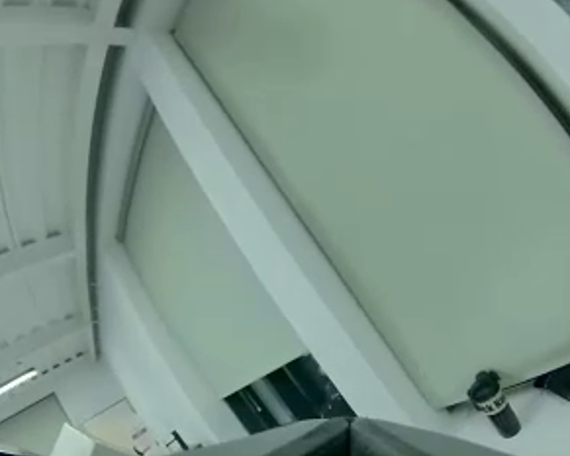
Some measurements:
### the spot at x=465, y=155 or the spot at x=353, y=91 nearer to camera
Of the spot at x=353, y=91 and the spot at x=465, y=155, the one nearer the lens is the spot at x=465, y=155.

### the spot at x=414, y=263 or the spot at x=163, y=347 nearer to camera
Of the spot at x=163, y=347 and the spot at x=414, y=263, the one nearer the lens is the spot at x=414, y=263.

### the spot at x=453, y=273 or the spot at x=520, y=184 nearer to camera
Of the spot at x=520, y=184 and the spot at x=453, y=273, the one nearer the lens is the spot at x=520, y=184.

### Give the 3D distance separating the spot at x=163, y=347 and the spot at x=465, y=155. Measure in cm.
Between the spot at x=163, y=347 and the spot at x=465, y=155, the distance is 223.9 cm.

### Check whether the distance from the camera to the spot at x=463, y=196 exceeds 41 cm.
yes

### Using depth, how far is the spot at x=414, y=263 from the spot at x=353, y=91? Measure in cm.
Taking depth into account, the spot at x=414, y=263 and the spot at x=353, y=91 are 48.2 cm apart.

